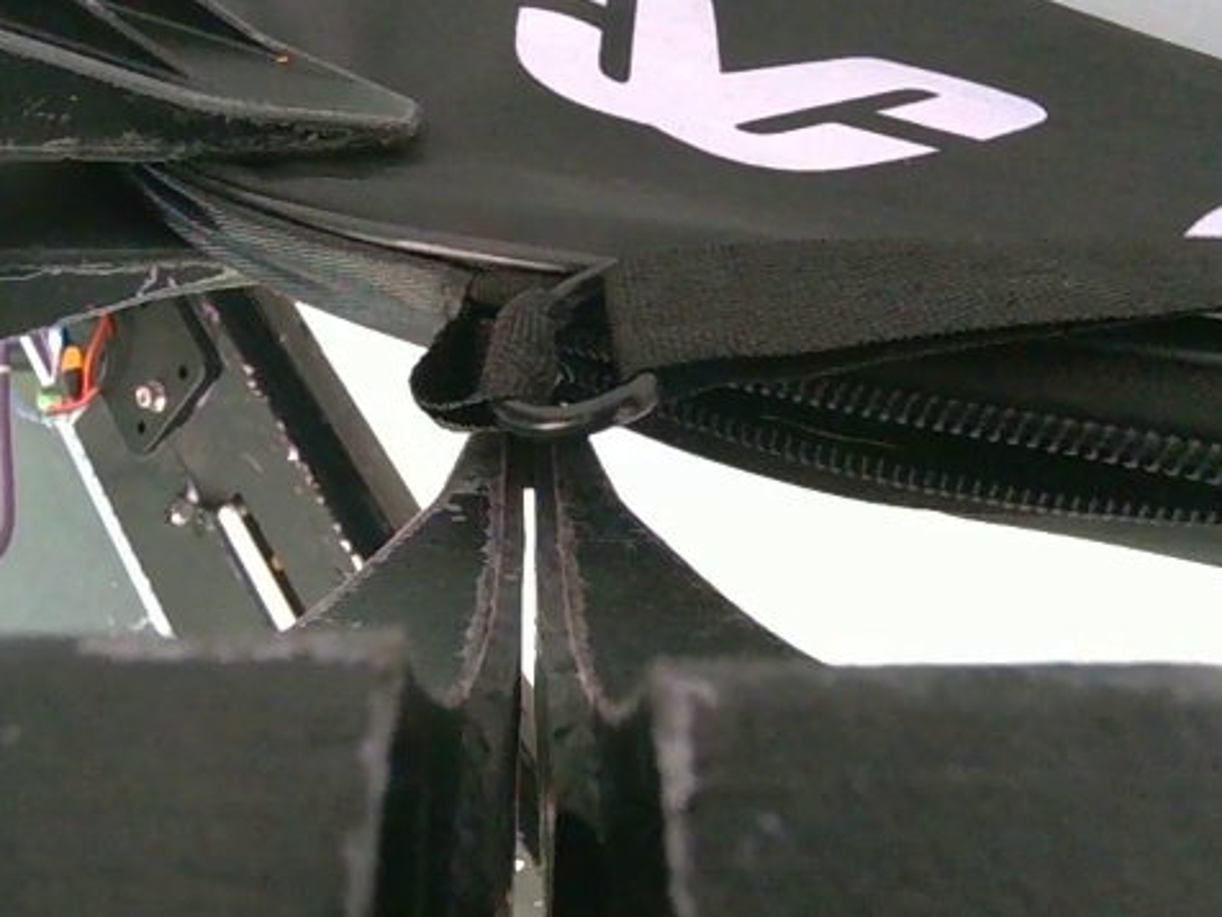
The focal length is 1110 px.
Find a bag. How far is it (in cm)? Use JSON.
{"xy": [817, 211], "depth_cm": 18.0}
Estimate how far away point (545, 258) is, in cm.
14.7
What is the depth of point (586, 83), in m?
0.205
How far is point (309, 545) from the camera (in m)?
0.450
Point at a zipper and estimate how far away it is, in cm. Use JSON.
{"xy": [984, 455], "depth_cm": 13.7}
